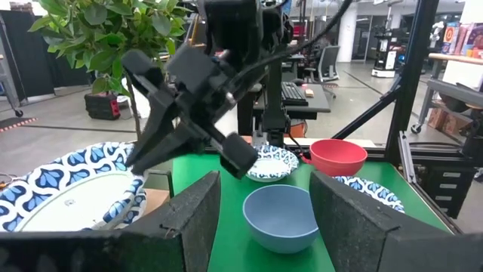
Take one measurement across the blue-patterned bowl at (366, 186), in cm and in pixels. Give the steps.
Actual span ≈ 13.5 cm
Opposite edges: (346, 176), (402, 205)
Apparent span = √((402 − 346)² + (205 − 176)²) = 63 px
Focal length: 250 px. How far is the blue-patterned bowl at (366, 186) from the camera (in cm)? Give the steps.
Distance from the camera = focal length × actual span ÷ apparent span = 250 × 13.5 ÷ 63 = 53.6 cm
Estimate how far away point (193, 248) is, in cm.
6.8
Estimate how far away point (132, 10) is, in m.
0.364
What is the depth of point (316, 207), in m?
0.097
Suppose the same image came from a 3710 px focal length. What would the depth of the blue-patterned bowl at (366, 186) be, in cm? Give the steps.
Distance from the camera = focal length × actual span ÷ apparent span = 3710 × 13.5 ÷ 63 = 795.0 cm
